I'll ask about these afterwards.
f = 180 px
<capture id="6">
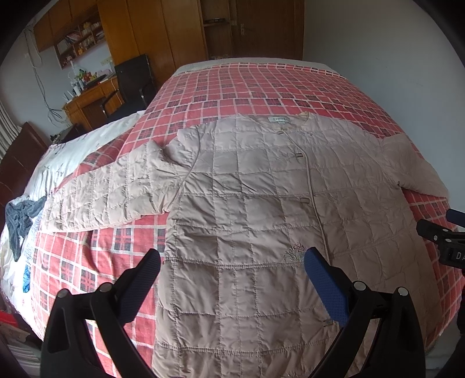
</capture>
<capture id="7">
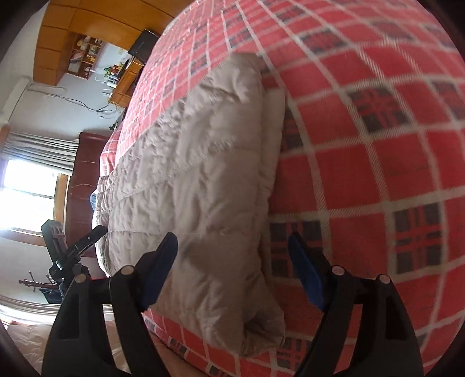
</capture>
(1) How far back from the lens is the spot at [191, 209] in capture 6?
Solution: Roughly 26.0 cm from the viewpoint.
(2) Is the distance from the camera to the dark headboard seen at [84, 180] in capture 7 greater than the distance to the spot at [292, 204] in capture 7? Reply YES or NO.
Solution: YES.
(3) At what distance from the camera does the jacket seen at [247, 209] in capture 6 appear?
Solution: It's roughly 25.9 cm from the lens.
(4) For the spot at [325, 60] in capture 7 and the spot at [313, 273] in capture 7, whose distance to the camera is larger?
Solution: I'd go with the spot at [325, 60] in capture 7.
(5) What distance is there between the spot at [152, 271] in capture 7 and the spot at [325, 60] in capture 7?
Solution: I get 20.1 cm.
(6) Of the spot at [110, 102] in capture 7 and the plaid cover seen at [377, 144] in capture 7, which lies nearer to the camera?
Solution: the plaid cover seen at [377, 144] in capture 7
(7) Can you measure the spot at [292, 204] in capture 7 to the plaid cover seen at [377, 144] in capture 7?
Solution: roughly 7.4 cm
